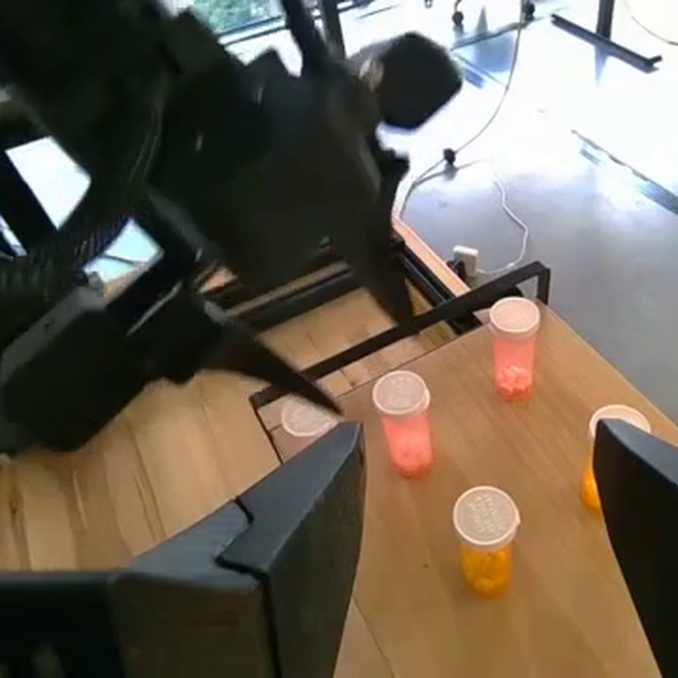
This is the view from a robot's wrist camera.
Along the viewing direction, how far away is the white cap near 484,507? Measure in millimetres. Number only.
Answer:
251
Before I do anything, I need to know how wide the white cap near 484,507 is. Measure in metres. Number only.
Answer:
0.026
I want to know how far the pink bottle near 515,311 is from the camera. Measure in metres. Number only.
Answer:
0.326
